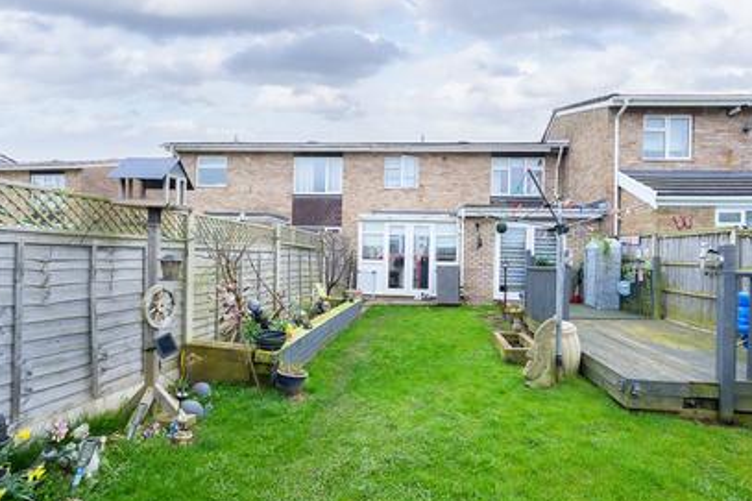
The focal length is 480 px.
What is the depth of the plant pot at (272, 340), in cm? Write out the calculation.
Edges: (255, 339), (286, 339)
Actual span: about 36.6 cm
Apparent span = 286 - 255 = 31 px
Depth = focal length * actual span / apparent span = 480 * 36.6 / 31 = 566.7 cm
